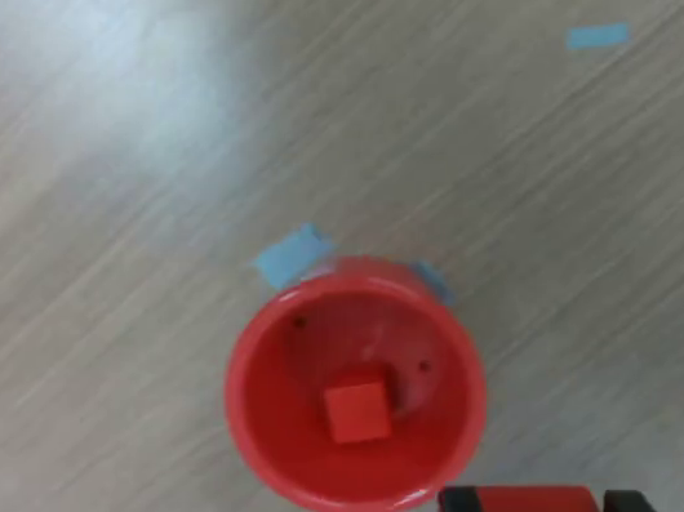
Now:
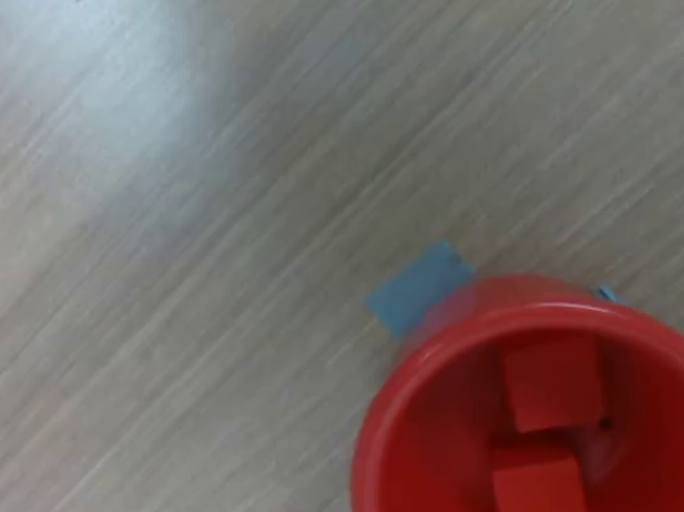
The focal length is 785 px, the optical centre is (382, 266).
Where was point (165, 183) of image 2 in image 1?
[106, 170]
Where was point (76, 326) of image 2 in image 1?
[36, 270]
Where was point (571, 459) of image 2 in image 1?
[379, 383]
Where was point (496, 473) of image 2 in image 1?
[327, 391]
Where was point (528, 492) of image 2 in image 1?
[350, 403]
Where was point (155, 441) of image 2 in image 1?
[91, 359]
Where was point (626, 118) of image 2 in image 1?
[440, 145]
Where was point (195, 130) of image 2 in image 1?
[130, 133]
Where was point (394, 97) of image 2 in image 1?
[275, 119]
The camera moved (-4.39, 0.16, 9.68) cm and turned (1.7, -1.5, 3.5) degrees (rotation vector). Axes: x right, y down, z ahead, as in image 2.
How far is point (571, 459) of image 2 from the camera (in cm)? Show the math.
Match in image 1: (379, 383)
Lens distortion: small
Without the rotation = (379, 383) rotated by (-1.7, 1.5, -3.5) degrees = (407, 406)
Shift in x = 407 - 571 = -164 px
Pixels from centre = 407 - 382 = 25 px
Depth = (focal length * move right - pixels from centre * move ahead) / shift = (785 * (-4.39) - 25 * 9.68) / (-164) = (-3446.15 - 242) / (-164) = -3688.15 / (-164) = 22.5 cm
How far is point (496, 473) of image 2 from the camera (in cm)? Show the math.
Match in image 1: (327, 391)
Lens distortion: small
Without the rotation = (327, 391) rotated by (-1.7, 1.5, -3.5) degrees = (356, 417)
Shift in x = 356 - 496 = -140 px
Pixels from centre = 356 - 382 = -26 px
Depth = (focal length * move right - pixels from centre * move ahead) / shift = (785 * (-4.39) - (-26) * 9.68) / (-140) = (-3446.15 - (-251.68)) / (-140) = -3194.47 / (-140) = 22.8 cm
